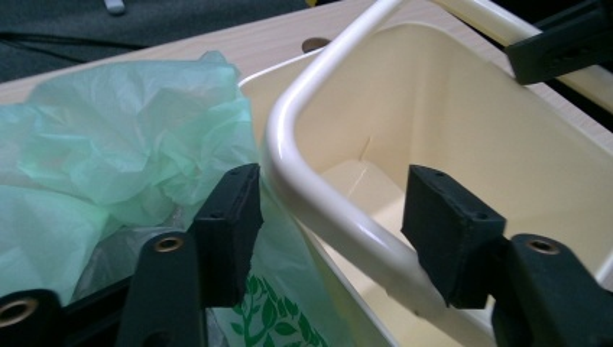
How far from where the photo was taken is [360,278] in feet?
0.825

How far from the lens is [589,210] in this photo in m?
0.175

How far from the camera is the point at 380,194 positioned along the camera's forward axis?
11.76 inches

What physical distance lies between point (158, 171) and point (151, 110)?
2.8 cm

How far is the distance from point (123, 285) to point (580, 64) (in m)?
0.212

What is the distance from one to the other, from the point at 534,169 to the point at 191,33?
1486 millimetres

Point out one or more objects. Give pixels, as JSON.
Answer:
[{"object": "green plastic bag", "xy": [109, 145]}]

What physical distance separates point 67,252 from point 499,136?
9.24 inches

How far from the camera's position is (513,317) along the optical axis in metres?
0.065

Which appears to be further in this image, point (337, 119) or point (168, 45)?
point (168, 45)

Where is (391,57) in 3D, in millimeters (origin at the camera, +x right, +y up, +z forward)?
(59, 81, 218)

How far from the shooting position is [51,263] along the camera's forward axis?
0.333 feet

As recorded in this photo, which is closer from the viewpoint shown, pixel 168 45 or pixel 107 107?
pixel 107 107

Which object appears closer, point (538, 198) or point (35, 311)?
point (35, 311)

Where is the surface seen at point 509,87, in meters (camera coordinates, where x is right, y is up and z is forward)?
(0.124, 0.053, 0.190)

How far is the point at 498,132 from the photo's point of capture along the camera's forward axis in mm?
204

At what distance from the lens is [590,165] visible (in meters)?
0.170

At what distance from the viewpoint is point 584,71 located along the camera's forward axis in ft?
0.532
